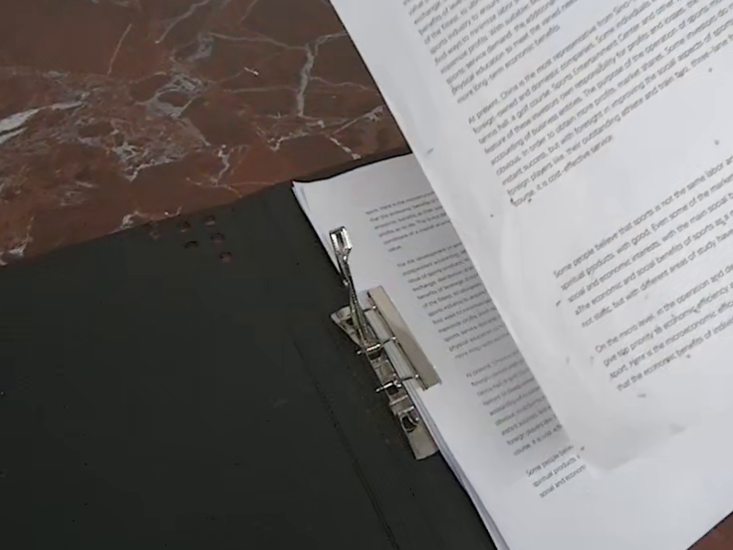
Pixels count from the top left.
**Question:** Estimate depth: the surface at (512, 479).
**Answer:** about 14.1 inches

**Question:** Tell me if the surface at (711, 74) is nearer to the camera than 7.4 inches.
**Answer:** nope

**Question:** Does the camera see the surface at (204, 47) from a shorter distance than the surface at (455, 466)?
**Answer:** nope

**Question:** Straight-line distance, the surface at (455, 466) to the surface at (610, 476)?
**Answer:** about 3.4 inches

